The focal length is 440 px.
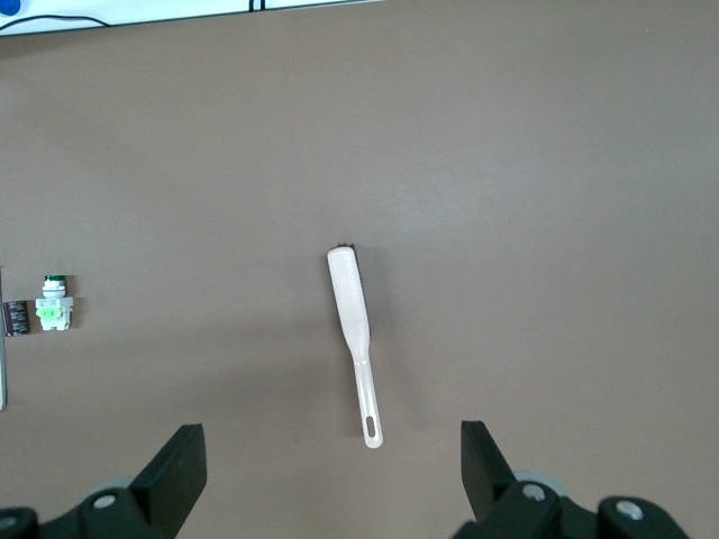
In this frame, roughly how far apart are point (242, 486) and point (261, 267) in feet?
1.13

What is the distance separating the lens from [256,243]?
0.65 m

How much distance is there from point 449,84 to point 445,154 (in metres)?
0.10

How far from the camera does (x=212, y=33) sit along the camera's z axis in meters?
0.64

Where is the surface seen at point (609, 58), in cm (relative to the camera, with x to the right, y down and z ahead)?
(35.7, -30.7, 62.1)

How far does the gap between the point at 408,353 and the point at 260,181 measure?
34.0cm

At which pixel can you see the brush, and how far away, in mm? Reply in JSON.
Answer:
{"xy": [354, 338], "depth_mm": 614}

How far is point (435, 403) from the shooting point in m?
0.66

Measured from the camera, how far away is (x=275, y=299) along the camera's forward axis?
0.66 metres

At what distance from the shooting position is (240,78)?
0.64 m

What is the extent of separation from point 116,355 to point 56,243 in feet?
0.64

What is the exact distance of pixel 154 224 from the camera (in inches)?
25.88

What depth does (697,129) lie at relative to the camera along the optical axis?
24.48 inches

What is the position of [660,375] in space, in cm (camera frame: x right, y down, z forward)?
(44.4, 15.6, 64.3)

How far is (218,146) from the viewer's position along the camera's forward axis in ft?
2.12
